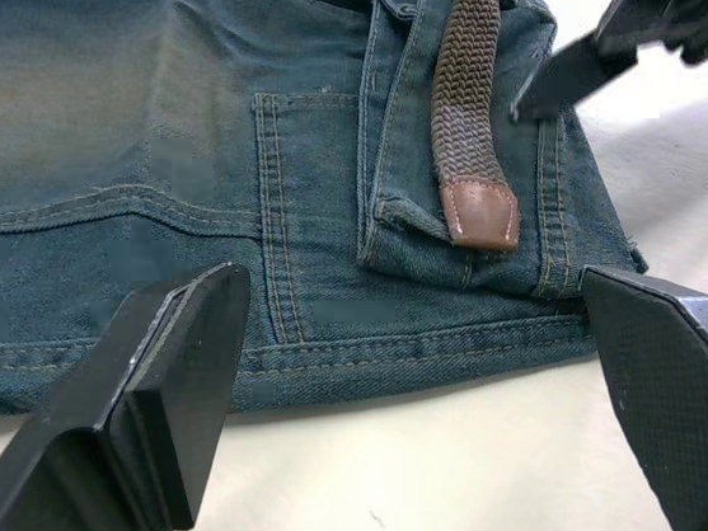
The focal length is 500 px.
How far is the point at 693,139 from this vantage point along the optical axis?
23.6 centimetres

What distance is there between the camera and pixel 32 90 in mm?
216

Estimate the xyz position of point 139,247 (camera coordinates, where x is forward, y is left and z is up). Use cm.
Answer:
(17.0, 7.1, 0.6)

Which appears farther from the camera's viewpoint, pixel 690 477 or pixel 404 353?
pixel 404 353

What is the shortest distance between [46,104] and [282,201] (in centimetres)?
11.2

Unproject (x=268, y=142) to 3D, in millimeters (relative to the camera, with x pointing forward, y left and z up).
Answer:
(203, 34, 49)

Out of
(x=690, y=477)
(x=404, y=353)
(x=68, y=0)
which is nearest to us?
(x=690, y=477)

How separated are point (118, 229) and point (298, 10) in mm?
139

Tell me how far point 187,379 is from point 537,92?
0.190 meters

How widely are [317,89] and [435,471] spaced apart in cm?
16.2

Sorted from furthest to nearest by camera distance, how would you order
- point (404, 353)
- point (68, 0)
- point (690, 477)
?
point (68, 0) → point (404, 353) → point (690, 477)

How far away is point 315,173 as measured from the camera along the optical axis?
0.198 meters

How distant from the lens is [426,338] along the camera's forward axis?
6.69 inches

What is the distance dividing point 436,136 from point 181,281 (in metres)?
0.143

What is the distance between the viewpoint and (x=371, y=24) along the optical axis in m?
0.226

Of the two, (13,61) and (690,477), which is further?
(13,61)

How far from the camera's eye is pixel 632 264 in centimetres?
18.7

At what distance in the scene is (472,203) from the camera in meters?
0.183

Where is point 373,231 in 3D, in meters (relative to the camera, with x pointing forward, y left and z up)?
(0.174, -0.007, 0.012)

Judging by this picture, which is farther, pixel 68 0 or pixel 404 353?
pixel 68 0

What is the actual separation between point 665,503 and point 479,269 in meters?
0.113

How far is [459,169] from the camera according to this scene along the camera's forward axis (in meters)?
0.191

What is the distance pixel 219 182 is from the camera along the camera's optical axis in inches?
7.52
